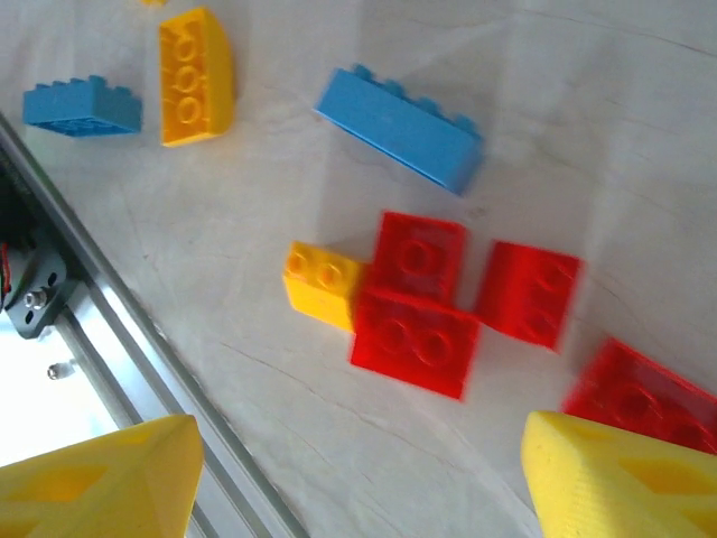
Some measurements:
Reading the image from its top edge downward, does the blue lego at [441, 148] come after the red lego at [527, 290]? No.
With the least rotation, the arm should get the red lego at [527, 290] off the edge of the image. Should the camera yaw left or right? Left.
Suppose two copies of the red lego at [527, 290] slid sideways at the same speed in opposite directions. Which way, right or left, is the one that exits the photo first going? Right.
